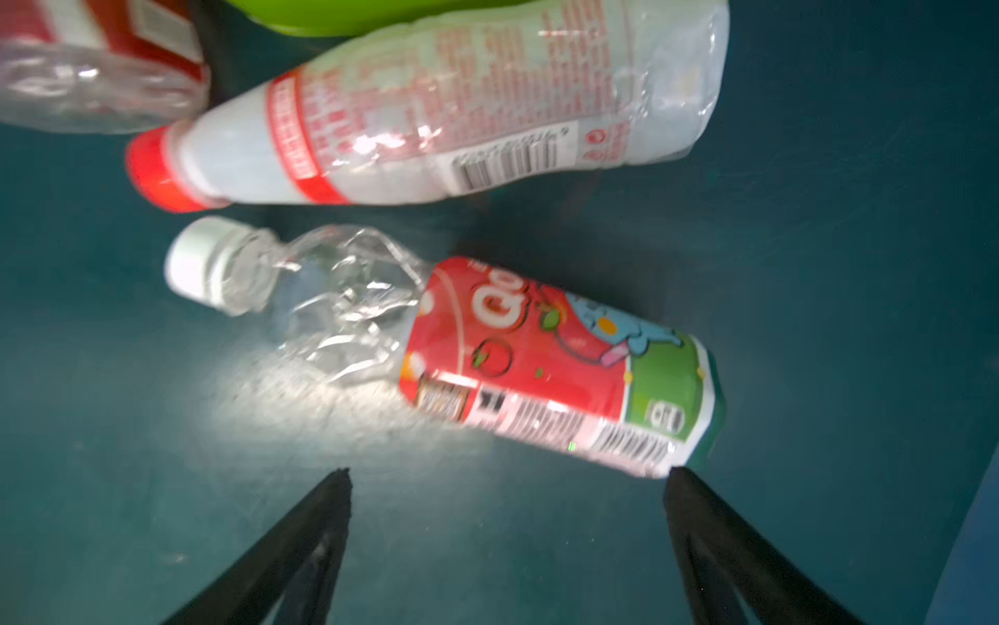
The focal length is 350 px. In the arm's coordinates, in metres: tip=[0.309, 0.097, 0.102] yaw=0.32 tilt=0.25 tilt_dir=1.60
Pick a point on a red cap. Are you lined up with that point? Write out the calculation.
Red cap: at (154, 174)
Where the gripper would land: (491, 420)
Offset right in the image: about -0.118 m
Offset up in the image: about 0.079 m
Image right, in the arm's axes = (cos(yaw), sin(yaw)) = (cos(0.32), sin(0.32)) = (0.949, 0.315)
Image up, in the arm's axes = (-sin(yaw), cos(yaw)) = (-0.315, 0.949)
Move = offset right * image right + offset up * image up = -0.118 * (0.949, 0.315) + 0.079 * (-0.315, 0.949) = (-0.137, 0.038) m
New position = tip + move = (0.309, 0.097) + (-0.137, 0.038) = (0.172, 0.135) m
Length of the move = sqrt((-0.137)^2 + 0.038^2) = 0.142 m
Lined up (within 0.02 m)? 0.142 >= 0.02, so no
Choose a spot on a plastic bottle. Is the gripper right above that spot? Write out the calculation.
Plastic bottle: at (456, 102)
Where the gripper would land: (491, 420)
Offset right in the image: about -0.010 m
Offset up in the image: about 0.097 m
Image right, in the arm's axes = (cos(yaw), sin(yaw)) = (cos(0.32), sin(0.32)) = (0.949, 0.315)
Image up, in the arm's axes = (-sin(yaw), cos(yaw)) = (-0.315, 0.949)
Move = offset right * image right + offset up * image up = -0.010 * (0.949, 0.315) + 0.097 * (-0.315, 0.949) = (-0.040, 0.089) m
New position = tip + move = (0.309, 0.097) + (-0.040, 0.089) = (0.269, 0.186) m
Length of the move = sqrt((-0.040)^2 + 0.089^2) = 0.098 m
Lined up (within 0.02 m)? 0.098 >= 0.02, so no
